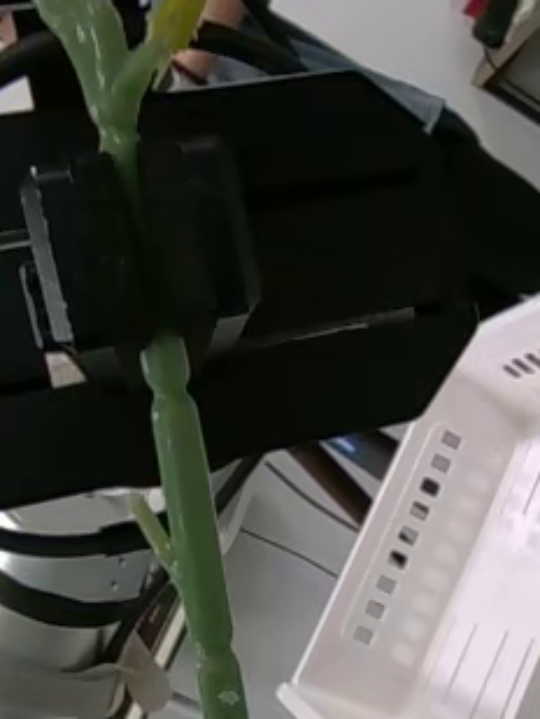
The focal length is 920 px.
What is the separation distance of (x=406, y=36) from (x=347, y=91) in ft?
8.47

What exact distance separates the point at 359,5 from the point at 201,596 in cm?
264.0

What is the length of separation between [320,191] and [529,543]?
25.08 inches

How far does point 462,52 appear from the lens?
2.60m

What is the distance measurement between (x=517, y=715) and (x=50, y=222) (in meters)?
0.55

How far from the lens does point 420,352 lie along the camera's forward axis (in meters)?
0.17

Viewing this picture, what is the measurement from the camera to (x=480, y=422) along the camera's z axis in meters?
0.86

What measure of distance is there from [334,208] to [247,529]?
227.7 centimetres

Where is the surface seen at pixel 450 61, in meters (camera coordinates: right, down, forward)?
(0.507, -0.829, 2.597)

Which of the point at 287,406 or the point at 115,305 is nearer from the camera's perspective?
the point at 115,305

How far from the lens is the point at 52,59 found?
180 millimetres

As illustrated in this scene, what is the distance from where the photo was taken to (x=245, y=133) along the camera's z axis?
0.16 metres

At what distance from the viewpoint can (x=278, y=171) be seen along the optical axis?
0.525ft

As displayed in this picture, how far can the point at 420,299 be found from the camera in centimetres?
16.4

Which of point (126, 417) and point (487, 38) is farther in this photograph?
point (487, 38)

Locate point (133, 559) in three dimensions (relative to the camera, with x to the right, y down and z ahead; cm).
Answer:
(-4.8, 7.2, 32.8)

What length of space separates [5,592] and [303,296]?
0.22 m

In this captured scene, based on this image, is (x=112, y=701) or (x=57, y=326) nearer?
(x=57, y=326)

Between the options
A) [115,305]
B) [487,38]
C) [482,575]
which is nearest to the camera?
[115,305]

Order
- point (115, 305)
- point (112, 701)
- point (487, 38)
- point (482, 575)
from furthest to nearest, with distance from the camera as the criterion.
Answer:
point (487, 38), point (482, 575), point (112, 701), point (115, 305)

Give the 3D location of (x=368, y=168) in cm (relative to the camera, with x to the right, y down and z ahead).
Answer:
(1.7, -3.3, 16.2)

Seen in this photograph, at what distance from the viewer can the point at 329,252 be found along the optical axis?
16.1 cm

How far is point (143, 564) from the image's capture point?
1.084 ft
